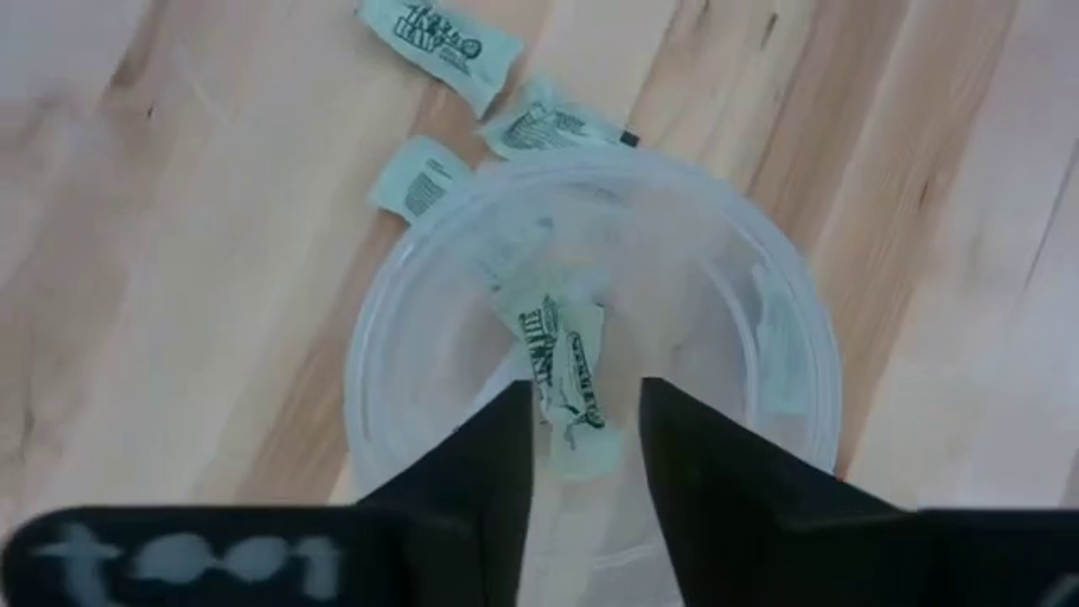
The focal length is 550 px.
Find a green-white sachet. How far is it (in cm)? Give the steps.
Pixel: (425, 171)
Endpoints: (387, 210), (447, 150)
Span in the image = sqrt((447 - 387)^2 + (210 - 150)^2) = 85 px
Physical span: about 3.1 cm
Depth = focal length * physical span / span in the image = 550 * 3.1 / 85 = 20.1 cm
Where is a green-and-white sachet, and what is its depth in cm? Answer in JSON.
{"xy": [545, 123], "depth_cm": 20.0}
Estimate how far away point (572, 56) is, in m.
0.208
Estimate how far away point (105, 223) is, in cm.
18.9
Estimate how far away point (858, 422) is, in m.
0.210
